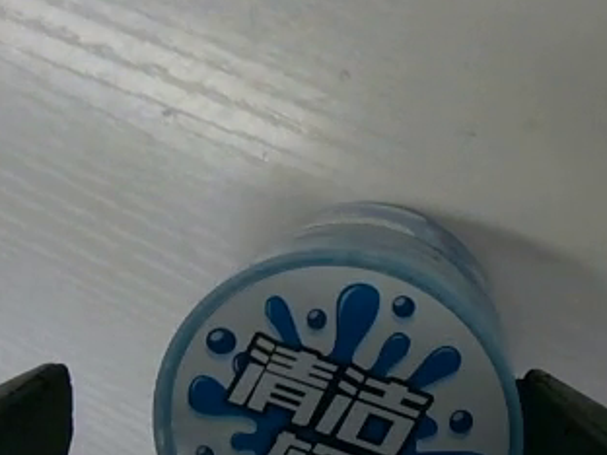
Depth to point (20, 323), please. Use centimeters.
21.0 centimeters.
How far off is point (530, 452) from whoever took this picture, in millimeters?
134 millimeters.
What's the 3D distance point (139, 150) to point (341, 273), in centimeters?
9.3 centimeters.
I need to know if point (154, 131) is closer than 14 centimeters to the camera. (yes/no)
No.
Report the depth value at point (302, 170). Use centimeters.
19.1 centimeters.
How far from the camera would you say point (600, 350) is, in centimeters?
18.4 centimeters.
